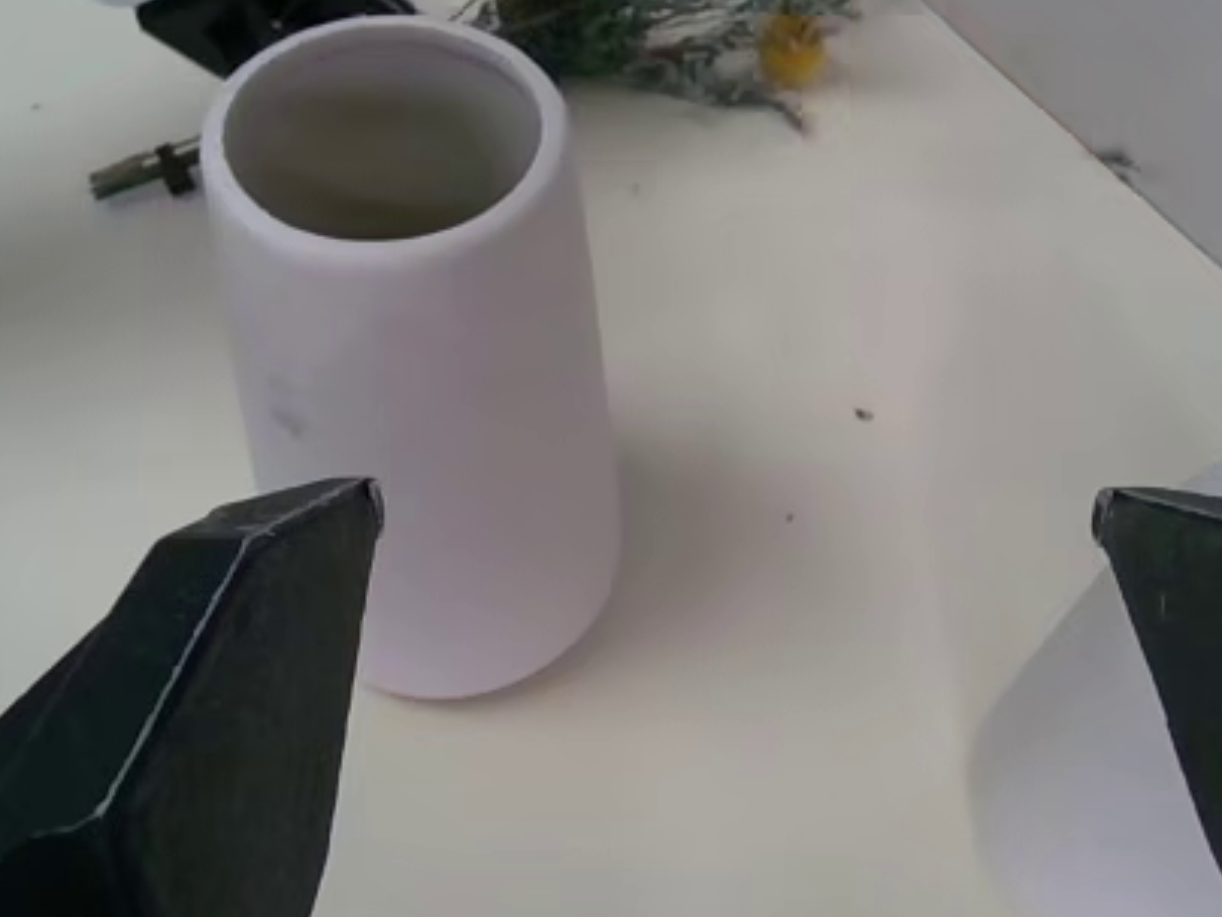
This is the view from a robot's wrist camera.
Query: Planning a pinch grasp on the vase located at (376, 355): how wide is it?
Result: 6.3 centimeters.
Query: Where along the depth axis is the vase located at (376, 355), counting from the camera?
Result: 18.8 centimeters.
